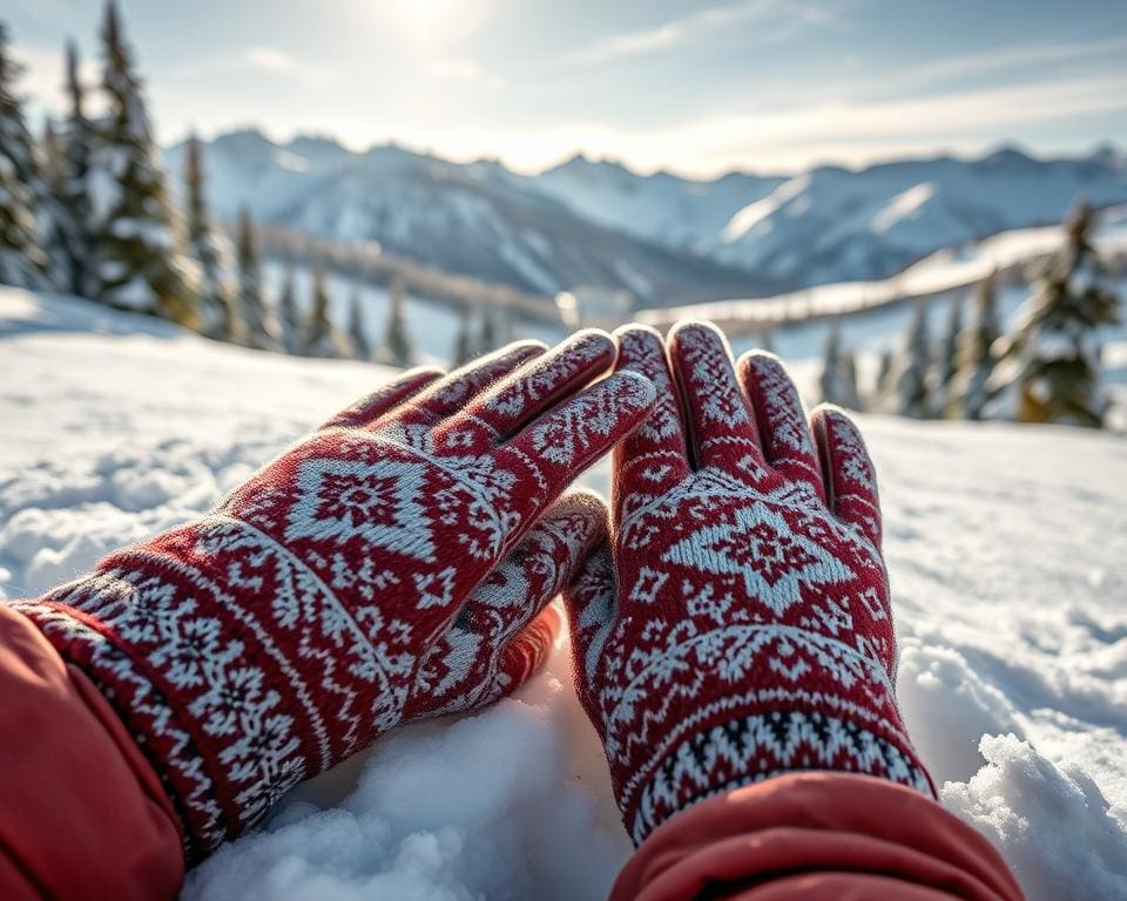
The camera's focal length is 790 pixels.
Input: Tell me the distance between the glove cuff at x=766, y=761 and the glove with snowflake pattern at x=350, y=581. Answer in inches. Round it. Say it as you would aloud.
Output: Five inches
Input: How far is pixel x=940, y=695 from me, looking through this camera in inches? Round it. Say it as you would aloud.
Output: Twelve inches
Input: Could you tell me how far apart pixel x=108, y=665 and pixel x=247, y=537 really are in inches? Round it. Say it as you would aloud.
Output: Two inches
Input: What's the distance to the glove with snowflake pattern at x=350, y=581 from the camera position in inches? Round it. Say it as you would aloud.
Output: Ten inches
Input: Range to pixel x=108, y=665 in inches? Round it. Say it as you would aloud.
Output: Eight inches
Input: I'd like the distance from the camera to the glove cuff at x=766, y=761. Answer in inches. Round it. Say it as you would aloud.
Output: Nine inches
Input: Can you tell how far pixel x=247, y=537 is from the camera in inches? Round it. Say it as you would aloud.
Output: Ten inches
